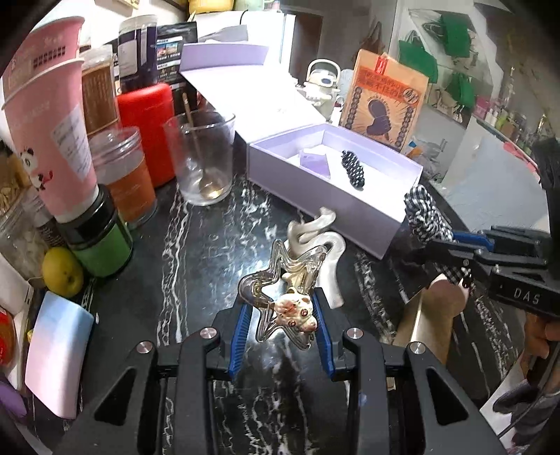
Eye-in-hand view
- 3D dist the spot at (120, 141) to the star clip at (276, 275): 22.2 centimetres.
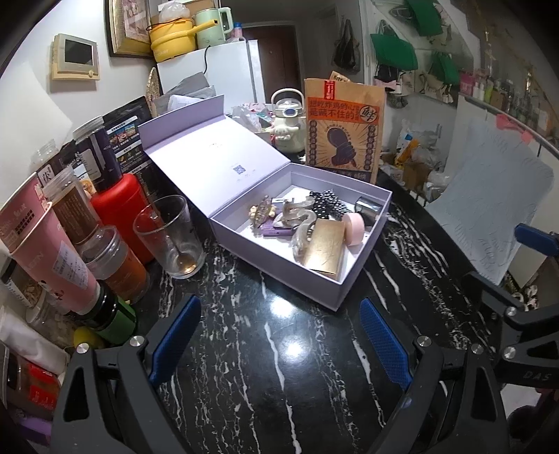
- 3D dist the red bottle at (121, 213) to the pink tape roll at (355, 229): 35.7 centimetres.
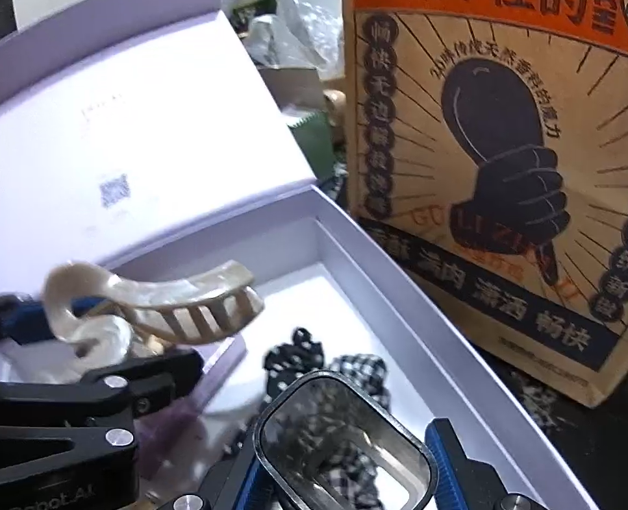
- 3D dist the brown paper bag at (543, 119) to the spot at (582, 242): 4.6 centimetres.
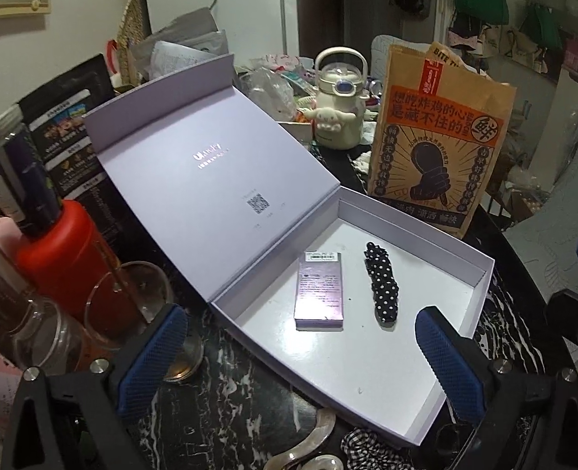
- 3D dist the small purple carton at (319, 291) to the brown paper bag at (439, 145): 21.4 centimetres.
